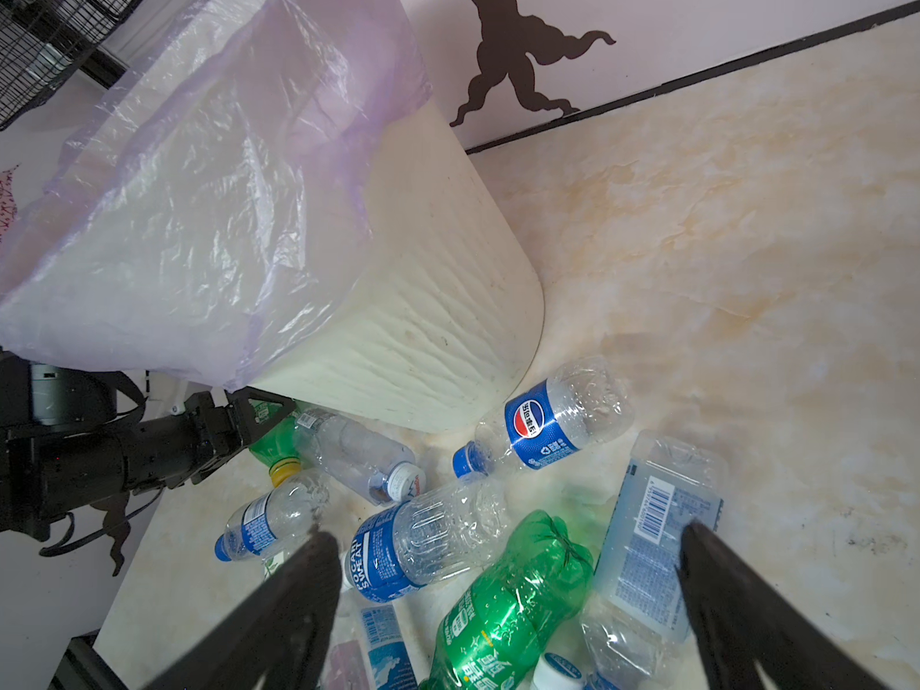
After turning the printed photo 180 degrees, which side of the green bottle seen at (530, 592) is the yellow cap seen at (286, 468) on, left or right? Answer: Right
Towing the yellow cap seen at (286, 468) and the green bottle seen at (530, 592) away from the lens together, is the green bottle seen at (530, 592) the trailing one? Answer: Yes
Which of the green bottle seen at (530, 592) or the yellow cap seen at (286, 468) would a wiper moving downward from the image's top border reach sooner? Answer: The yellow cap
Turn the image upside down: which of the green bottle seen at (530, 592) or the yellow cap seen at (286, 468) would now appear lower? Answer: The yellow cap
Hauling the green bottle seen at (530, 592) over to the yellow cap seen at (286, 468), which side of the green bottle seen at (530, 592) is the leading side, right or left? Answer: Left
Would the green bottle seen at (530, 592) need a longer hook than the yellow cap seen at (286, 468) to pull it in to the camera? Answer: No
